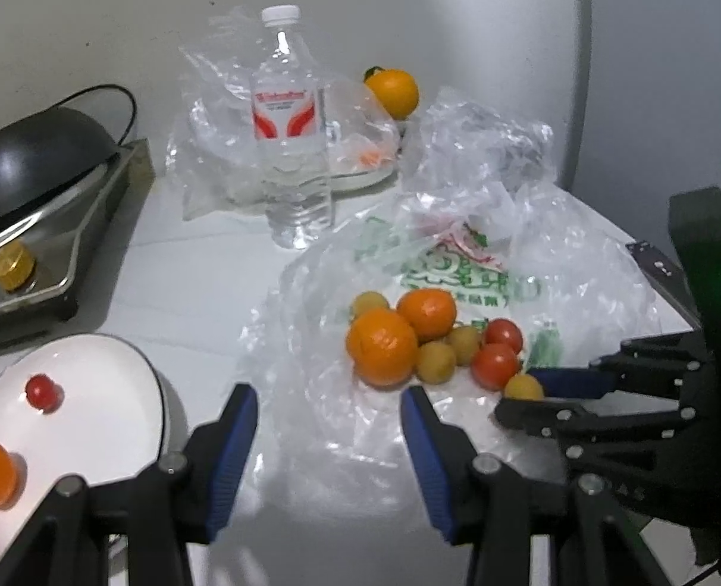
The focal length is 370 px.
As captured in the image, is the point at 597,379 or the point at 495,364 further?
the point at 495,364

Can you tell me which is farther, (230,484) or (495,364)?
(495,364)

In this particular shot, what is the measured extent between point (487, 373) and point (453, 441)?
0.13 metres

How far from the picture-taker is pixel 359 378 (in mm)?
212

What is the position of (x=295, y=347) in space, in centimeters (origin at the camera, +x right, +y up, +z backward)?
(-3.5, -2.9, -19.2)

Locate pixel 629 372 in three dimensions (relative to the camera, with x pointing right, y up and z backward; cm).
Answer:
(14.7, -4.1, -15.5)

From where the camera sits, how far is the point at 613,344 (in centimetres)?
22.8

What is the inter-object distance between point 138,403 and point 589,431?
239mm

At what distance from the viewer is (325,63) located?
0.55 meters

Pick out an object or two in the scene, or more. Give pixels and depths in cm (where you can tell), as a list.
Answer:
- dark wok (19,169)
- small tomato (41,392): 16.6 cm
- water bottle (291,134)
- white plate (91,395): 19.0 cm

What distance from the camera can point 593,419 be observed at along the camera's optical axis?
0.427ft

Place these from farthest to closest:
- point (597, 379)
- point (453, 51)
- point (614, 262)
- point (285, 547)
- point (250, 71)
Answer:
point (453, 51)
point (250, 71)
point (614, 262)
point (597, 379)
point (285, 547)

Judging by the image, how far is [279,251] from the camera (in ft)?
1.13

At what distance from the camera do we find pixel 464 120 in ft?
0.98

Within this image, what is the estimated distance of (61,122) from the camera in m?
0.31

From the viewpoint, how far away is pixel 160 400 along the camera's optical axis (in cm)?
16.6

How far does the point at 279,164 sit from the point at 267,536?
0.898ft

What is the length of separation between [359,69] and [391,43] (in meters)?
0.08
